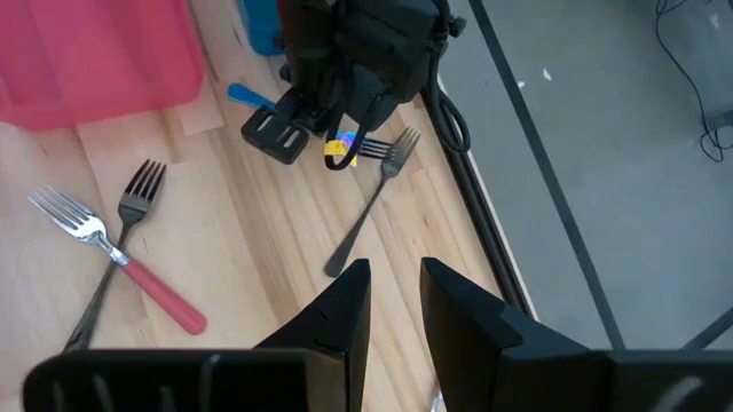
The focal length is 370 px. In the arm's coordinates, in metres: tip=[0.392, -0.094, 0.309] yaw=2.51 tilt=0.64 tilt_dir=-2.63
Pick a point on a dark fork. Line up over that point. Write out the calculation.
Dark fork: pixel (367, 206)
Spot straight below the gripper: (288, 282)
Error right in the picture ≈ 0.090 m
Error up in the picture ≈ 0.091 m
Picture right, in the arm's axes = (cos(yaw), sin(yaw)) = (cos(2.51), sin(2.51)) = (-0.807, 0.590)
Picture up, in the arm's axes = (-sin(yaw), cos(yaw)) = (-0.590, -0.807)
Move = error right × picture right + error up × picture up = 0.090 × (-0.807, 0.590) + 0.091 × (-0.590, -0.807) = (-0.126, -0.020) m
Goal = tip + move = (0.392, -0.094) + (-0.126, -0.020) = (0.266, -0.114) m
Length of the move = √((-0.126)² + (-0.020)²) = 0.128 m
Lined up before moving (within 0.02 m)? 0.128 ≥ 0.02, so no
